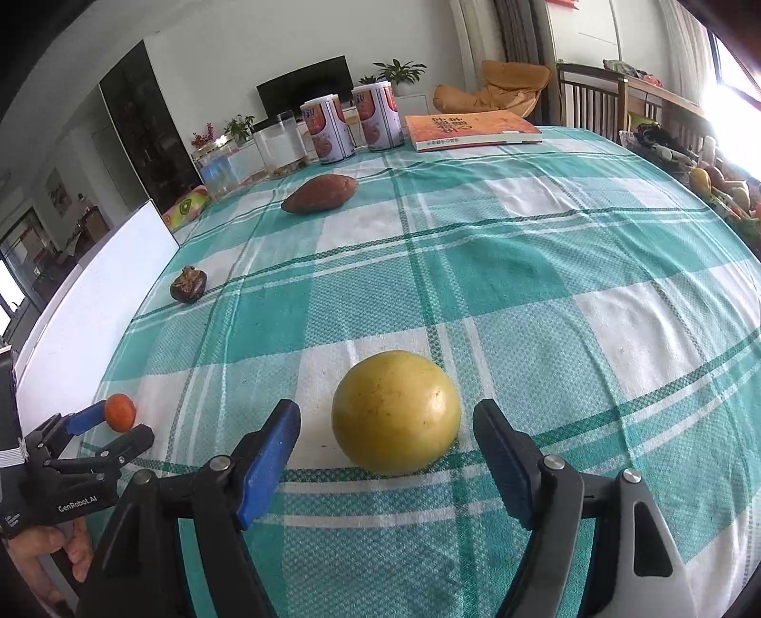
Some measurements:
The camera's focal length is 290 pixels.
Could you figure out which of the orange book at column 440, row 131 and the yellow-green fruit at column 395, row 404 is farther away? orange book
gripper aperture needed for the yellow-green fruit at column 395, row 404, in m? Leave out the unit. 0.049
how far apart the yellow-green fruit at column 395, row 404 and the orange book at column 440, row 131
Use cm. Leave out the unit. 43.0
